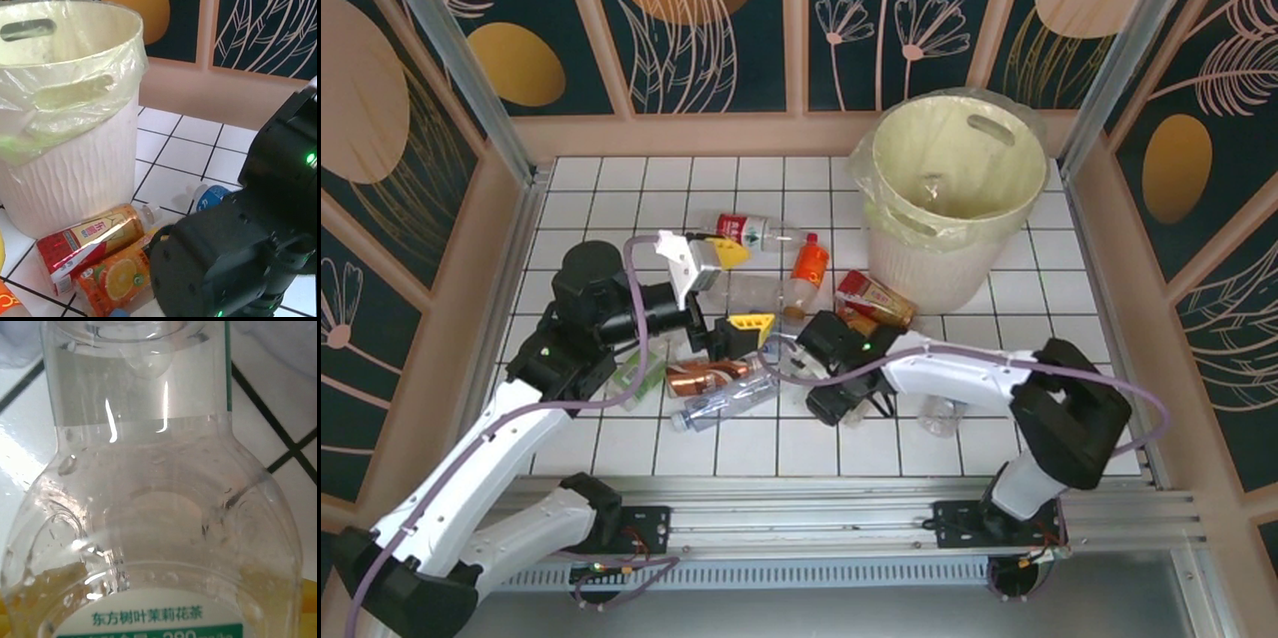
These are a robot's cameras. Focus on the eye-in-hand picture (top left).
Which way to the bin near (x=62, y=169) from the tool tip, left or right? Left, I think.
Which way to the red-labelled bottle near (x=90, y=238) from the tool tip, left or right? Left, I think.
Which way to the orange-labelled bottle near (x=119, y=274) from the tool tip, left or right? Left, I think.
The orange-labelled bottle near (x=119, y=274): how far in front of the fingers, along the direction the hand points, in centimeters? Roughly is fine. That'd be 20 centimeters.
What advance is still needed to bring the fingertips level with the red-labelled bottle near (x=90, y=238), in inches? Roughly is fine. That'd be 10 inches.
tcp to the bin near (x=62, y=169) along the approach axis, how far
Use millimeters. Roughly 268 millimeters ahead of the tips.
